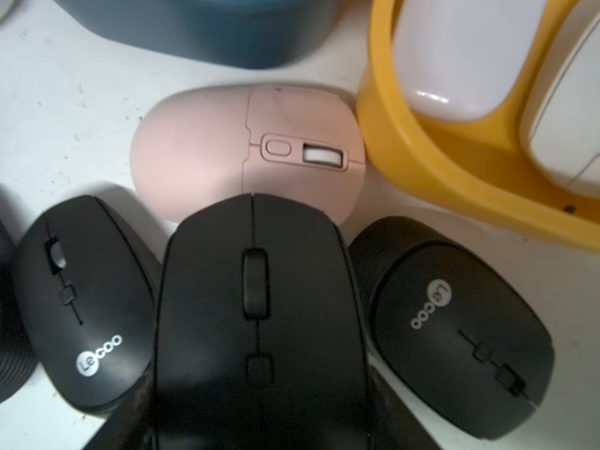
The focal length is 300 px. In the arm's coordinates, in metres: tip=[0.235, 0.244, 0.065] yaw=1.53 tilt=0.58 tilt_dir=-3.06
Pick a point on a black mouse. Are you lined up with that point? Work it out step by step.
Black mouse: at (259, 298)
Going straight down, the gripper lands at: (264, 380)
Gap right in the image ≈ 0.000 m
Gap up in the image ≈ 0.027 m
Image right, in the arm's axes = (cos(yaw), sin(yaw)) = (cos(1.53), sin(1.53)) = (0.041, 0.999)
Image up, in the arm's axes = (-sin(yaw), cos(yaw)) = (-0.999, 0.041)
Move = gap right * image right + gap up * image up = 0.000 * (0.041, 0.999) + 0.027 * (-0.999, 0.041) = (-0.027, 0.001) m
New position = tip + move = (0.235, 0.244) + (-0.027, 0.001) = (0.208, 0.245) m
Length of the move = sqrt((-0.027)^2 + 0.001^2) = 0.027 m
Lined up (within 0.02 m)? 0.027 >= 0.02, so no
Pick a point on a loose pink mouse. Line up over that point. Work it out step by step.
Loose pink mouse: at (244, 153)
Going straight down, the gripper lands at: (264, 380)
Gap right in the image ≈ -0.009 m
Gap up in the image ≈ 0.073 m
Image right, in the arm's axes = (cos(yaw), sin(yaw)) = (cos(1.53), sin(1.53)) = (0.041, 0.999)
Image up, in the arm's axes = (-sin(yaw), cos(yaw)) = (-0.999, 0.041)
Move = gap right * image right + gap up * image up = -0.009 * (0.041, 0.999) + 0.073 * (-0.999, 0.041) = (-0.073, -0.006) m
New position = tip + move = (0.235, 0.244) + (-0.073, -0.006) = (0.162, 0.238) m
Length of the move = sqrt((-0.073)^2 + (-0.006)^2) = 0.073 m
Lined up before moving (within 0.02 m)? 0.073 >= 0.02, so no
